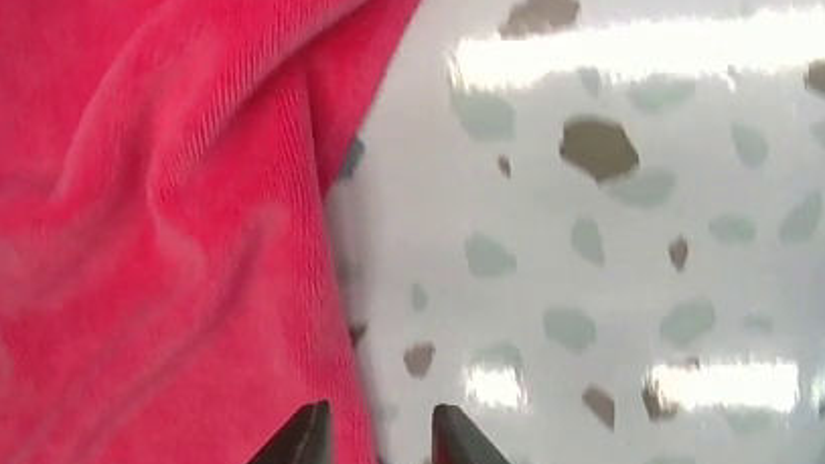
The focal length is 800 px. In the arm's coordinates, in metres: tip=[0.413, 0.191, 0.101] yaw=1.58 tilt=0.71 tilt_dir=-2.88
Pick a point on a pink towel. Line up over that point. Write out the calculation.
Pink towel: pixel (53, 73)
Going straight down, the gripper lands at: (446, 331)
Offset right in the picture: about -0.118 m
Offset up in the picture: about 0.075 m
Picture right, in the arm's axes = (cos(yaw), sin(yaw)) = (cos(1.58), sin(1.58)) = (-0.009, 1.000)
Picture up, in the arm's axes = (-sin(yaw), cos(yaw)) = (-1.000, -0.009)
Move = offset right * picture right + offset up * picture up = -0.118 * (-0.009, 1.000) + 0.075 * (-1.000, -0.009) = (-0.074, -0.119) m
Target = tip + move = (0.413, 0.191) + (-0.074, -0.119) = (0.339, 0.072) m
Distance to move = sqrt((-0.074)^2 + (-0.119)^2) = 0.140 m
Already lined up (within 0.02 m)? 0.140 >= 0.02, so no
